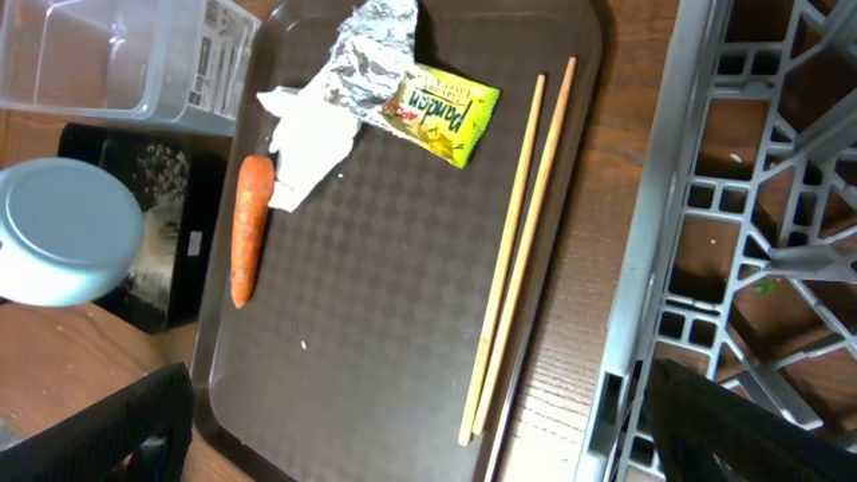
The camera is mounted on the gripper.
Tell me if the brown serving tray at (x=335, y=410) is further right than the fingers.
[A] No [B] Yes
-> [A]
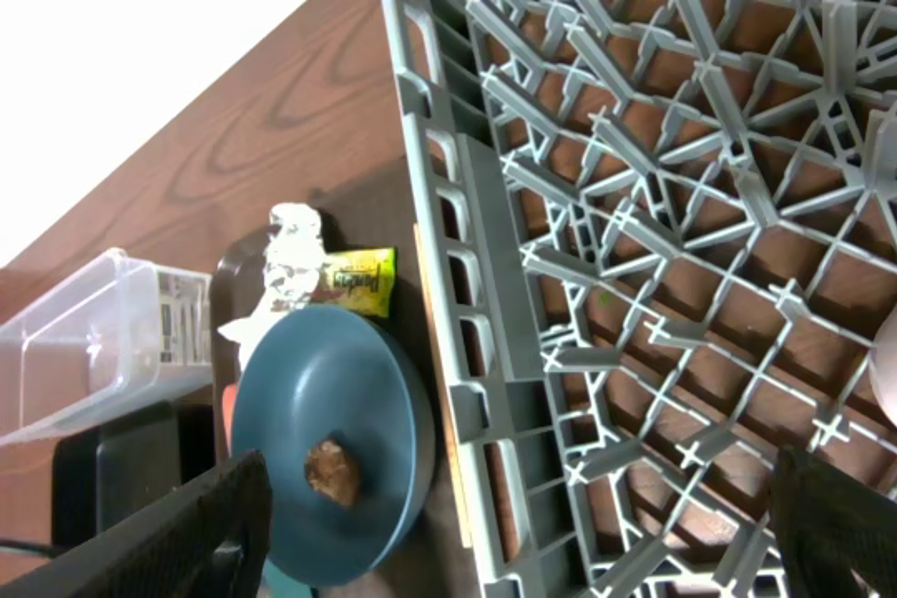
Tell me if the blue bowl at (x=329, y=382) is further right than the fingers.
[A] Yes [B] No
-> [B]
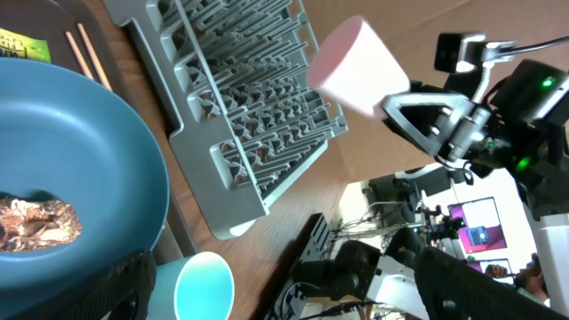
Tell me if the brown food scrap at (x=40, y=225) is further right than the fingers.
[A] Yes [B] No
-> [B]
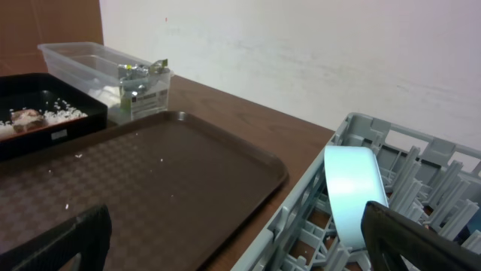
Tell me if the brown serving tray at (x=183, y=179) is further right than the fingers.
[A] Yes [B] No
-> [B]
